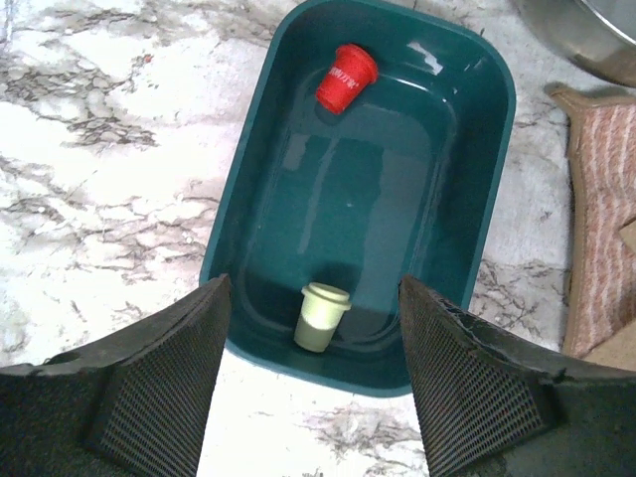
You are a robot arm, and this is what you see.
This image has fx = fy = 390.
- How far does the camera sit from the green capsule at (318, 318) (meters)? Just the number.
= 0.267
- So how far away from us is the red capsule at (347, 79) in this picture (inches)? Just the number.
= 11.1
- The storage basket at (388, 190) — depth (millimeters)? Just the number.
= 307
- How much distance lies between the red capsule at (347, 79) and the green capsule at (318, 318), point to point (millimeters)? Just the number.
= 172
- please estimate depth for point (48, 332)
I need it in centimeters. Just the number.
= 28.5
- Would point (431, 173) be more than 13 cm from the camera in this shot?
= Yes
